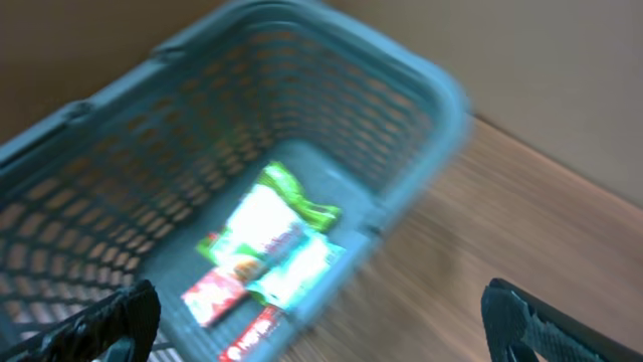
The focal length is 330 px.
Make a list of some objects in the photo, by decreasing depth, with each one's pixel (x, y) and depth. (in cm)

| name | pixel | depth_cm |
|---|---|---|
| green snack packet | [275, 175] | 51.9 |
| green snack packet | [262, 230] | 45.3 |
| red packet | [218, 291] | 44.1 |
| green snack packet | [287, 282] | 43.4 |
| blue plastic basket | [120, 185] | 39.0 |

